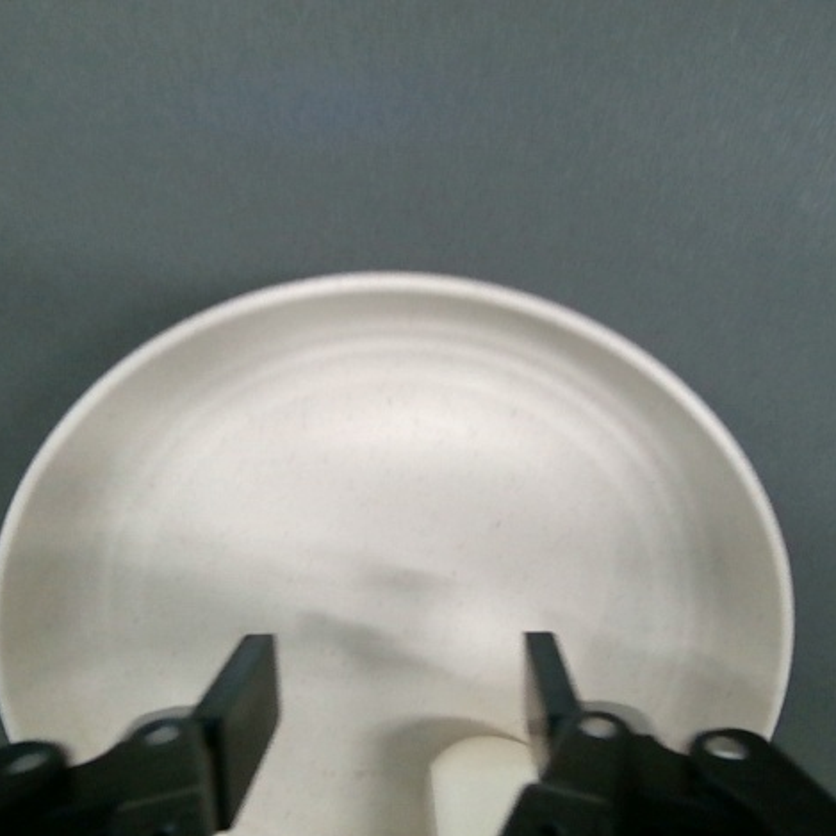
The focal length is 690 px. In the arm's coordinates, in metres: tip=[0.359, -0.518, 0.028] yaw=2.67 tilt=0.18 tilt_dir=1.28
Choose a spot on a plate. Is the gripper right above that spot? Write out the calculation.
Plate: at (385, 464)
Where the gripper would land: (403, 620)
Error right in the picture ≈ -0.003 m
Error up in the picture ≈ 0.047 m
Picture right, in the arm's axes = (cos(yaw), sin(yaw)) = (cos(2.67), sin(2.67)) = (-0.891, 0.454)
Picture up, in the arm's axes = (-sin(yaw), cos(yaw)) = (-0.454, -0.891)
Move = error right · picture right + error up · picture up = -0.003 · (-0.891, 0.454) + 0.047 · (-0.454, -0.891) = (-0.019, -0.043) m
Target = tip + move = (0.359, -0.518) + (-0.019, -0.043) = (0.340, -0.561) m
Distance to move = √((-0.019)² + (-0.043)²) = 0.047 m
Lined up (within 0.02 m)? 0.047 ≥ 0.02, so no
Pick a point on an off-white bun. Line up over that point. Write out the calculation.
Off-white bun: at (483, 801)
Where the gripper would land: (403, 620)
Error right in the picture ≈ 0.021 m
Error up in the picture ≈ -0.049 m
Picture right, in the arm's axes = (cos(yaw), sin(yaw)) = (cos(2.67), sin(2.67)) = (-0.891, 0.454)
Picture up, in the arm's axes = (-sin(yaw), cos(yaw)) = (-0.454, -0.891)
Move = error right · picture right + error up · picture up = 0.021 · (-0.891, 0.454) + (-0.049) · (-0.454, -0.891) = (0.004, 0.053) m
Target = tip + move = (0.359, -0.518) + (0.004, 0.053) = (0.363, -0.465) m
Distance to move = √(0.004² + 0.053²) = 0.053 m
Lined up before the move (within 0.02 m)? 0.053 ≥ 0.02, so no
